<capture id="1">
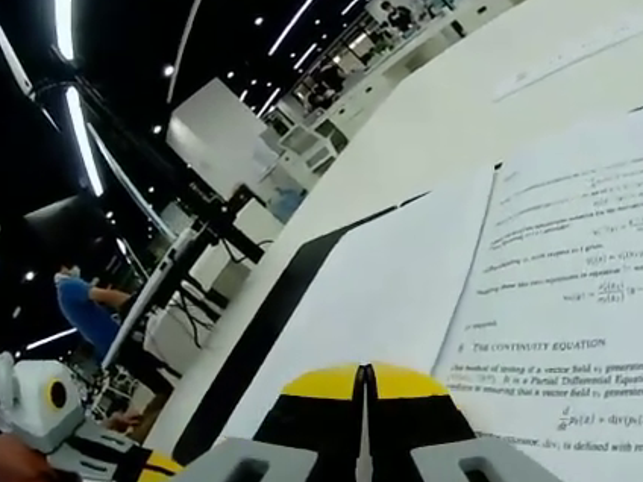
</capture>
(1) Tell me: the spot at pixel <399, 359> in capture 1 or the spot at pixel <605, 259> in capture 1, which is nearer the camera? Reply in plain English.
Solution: The spot at pixel <605, 259> in capture 1.
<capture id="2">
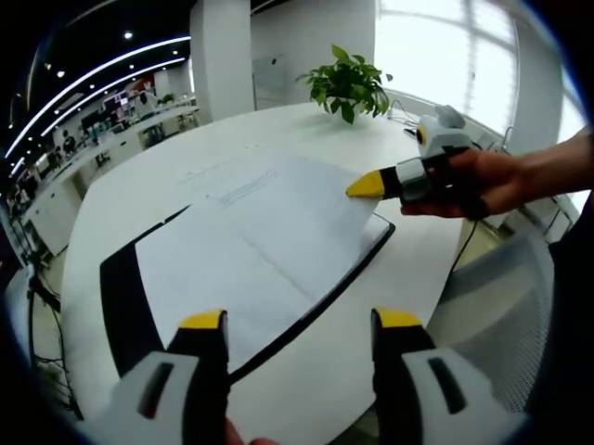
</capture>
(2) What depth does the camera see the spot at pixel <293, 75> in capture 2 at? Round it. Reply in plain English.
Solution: I'd estimate 242 cm.
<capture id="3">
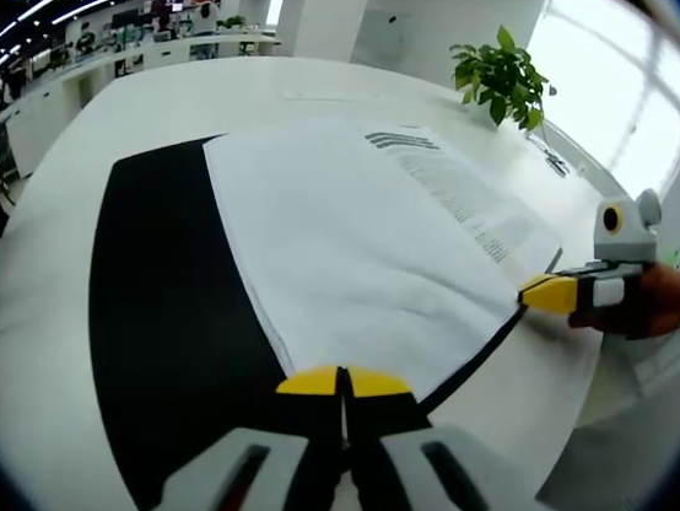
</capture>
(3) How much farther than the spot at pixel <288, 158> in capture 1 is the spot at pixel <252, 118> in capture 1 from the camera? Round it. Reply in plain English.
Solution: 100 cm farther.
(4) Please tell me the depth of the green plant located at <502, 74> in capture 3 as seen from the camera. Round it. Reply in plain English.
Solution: The camera is 56 cm from the green plant located at <502, 74> in capture 3.
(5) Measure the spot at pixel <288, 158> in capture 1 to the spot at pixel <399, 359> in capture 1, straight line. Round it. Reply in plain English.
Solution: ~353 cm
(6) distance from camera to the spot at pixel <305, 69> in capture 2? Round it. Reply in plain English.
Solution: Somewhere near 224 cm.
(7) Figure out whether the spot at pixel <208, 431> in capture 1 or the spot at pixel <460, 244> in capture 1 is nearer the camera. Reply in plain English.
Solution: Going with the spot at pixel <460, 244> in capture 1.
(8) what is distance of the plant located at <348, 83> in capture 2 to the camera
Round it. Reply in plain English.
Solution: That's 65 cm.
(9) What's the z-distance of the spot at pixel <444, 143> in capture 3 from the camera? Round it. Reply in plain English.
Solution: It's roughly 38 cm from the lens.
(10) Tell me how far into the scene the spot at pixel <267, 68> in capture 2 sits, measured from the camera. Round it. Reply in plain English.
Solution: 257 cm from the camera.
